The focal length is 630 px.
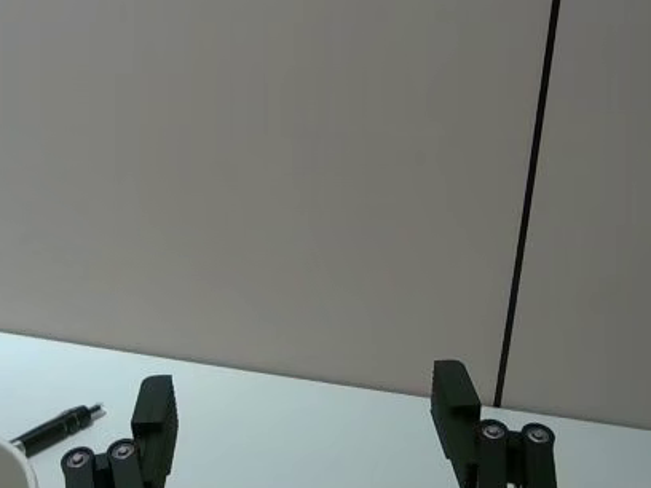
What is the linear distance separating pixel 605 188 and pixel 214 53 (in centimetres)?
24.4

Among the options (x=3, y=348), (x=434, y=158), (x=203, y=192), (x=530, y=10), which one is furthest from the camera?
(x=3, y=348)

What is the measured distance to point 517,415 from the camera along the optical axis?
438mm

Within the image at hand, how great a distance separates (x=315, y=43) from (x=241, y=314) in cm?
19.8

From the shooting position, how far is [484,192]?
381 mm

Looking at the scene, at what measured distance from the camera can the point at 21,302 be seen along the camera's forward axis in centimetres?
48.6

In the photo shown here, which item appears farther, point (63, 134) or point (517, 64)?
point (63, 134)

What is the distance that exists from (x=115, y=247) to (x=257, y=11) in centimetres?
20.0

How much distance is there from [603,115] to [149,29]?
272 millimetres

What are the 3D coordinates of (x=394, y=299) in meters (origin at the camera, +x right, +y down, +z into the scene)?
(0.045, 0.036, 0.423)

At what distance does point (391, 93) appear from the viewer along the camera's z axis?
0.367 m

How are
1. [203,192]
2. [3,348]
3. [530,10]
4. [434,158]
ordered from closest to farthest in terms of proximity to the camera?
[530,10]
[434,158]
[203,192]
[3,348]

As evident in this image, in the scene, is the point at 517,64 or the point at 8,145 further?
the point at 8,145

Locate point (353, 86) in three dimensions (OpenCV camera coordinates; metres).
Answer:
(0.016, -0.093, 0.369)

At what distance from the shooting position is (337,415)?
17.06 inches

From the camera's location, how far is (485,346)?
1.394 ft

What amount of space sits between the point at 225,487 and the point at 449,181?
22.8 centimetres

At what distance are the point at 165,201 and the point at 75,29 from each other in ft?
0.414

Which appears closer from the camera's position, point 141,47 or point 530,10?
point 530,10

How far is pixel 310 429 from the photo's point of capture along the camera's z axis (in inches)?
16.64

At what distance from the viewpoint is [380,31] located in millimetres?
353

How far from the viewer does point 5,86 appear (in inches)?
16.25

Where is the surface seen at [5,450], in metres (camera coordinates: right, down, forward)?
(-0.114, 0.074, 0.222)
